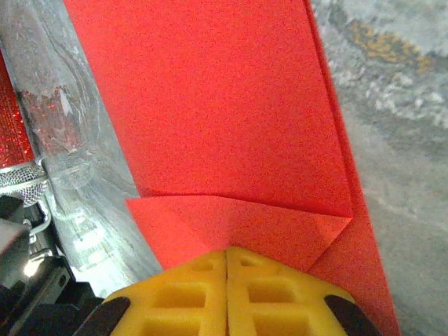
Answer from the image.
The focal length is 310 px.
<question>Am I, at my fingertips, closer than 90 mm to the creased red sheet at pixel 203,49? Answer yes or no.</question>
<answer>Yes</answer>
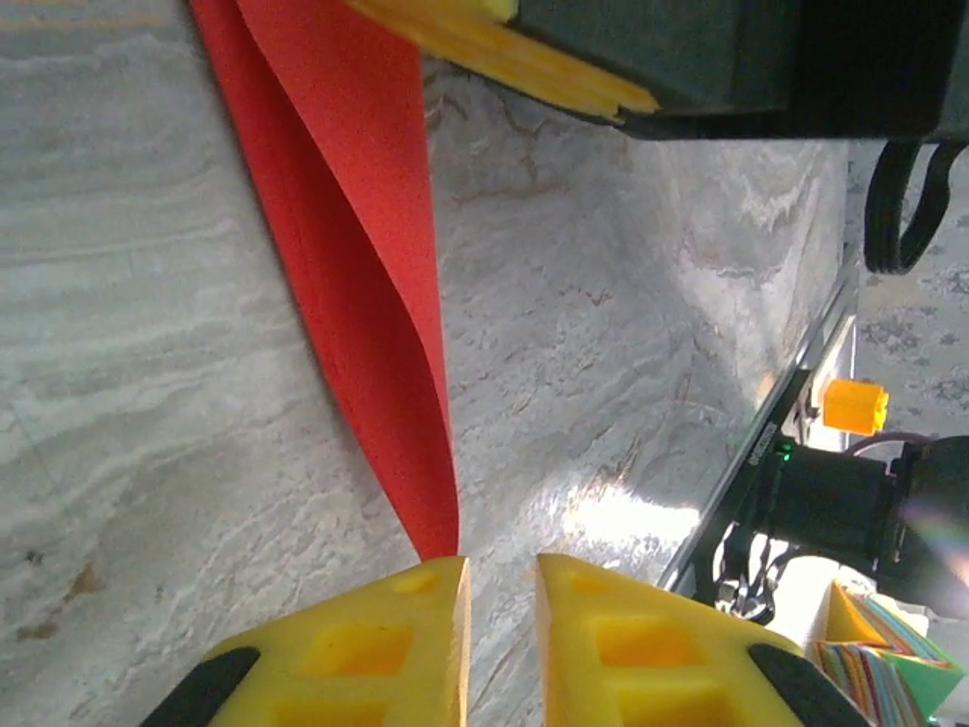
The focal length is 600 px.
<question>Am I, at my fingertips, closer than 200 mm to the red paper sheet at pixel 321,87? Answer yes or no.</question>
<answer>Yes</answer>
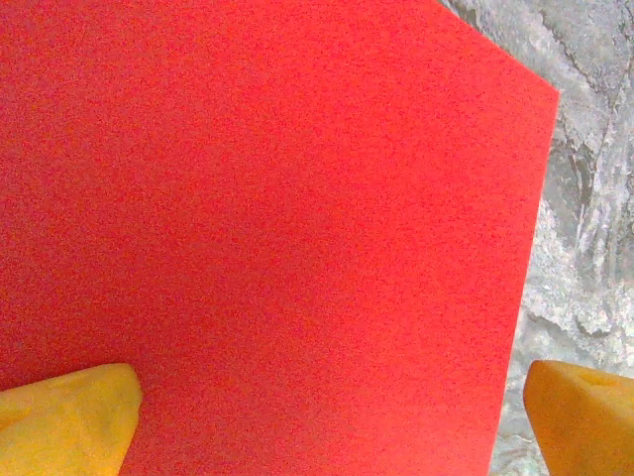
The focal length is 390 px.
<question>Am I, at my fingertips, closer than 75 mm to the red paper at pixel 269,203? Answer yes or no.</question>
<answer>Yes</answer>
